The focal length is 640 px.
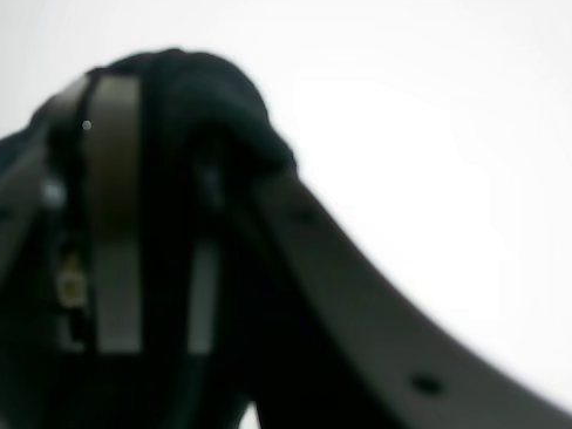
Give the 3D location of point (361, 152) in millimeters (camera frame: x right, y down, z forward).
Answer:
(62, -55, 586)

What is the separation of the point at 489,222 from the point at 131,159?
485 mm

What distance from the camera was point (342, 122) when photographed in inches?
23.24

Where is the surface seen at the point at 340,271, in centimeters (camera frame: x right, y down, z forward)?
(0.6, 0.7, 8.2)

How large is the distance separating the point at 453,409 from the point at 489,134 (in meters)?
0.51

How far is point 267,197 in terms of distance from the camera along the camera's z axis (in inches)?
3.76

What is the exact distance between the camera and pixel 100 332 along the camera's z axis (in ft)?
0.34

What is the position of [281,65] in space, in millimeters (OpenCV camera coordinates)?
(-6, -141, 608)

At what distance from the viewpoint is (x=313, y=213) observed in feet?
0.30

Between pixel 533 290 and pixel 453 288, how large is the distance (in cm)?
5.7

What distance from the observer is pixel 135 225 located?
0.327 feet

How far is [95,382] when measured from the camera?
10.8cm

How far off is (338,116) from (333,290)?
52.4 cm

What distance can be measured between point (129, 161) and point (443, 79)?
1.602 ft

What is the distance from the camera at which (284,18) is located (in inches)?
23.75

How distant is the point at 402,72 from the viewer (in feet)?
1.85

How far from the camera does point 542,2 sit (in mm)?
518
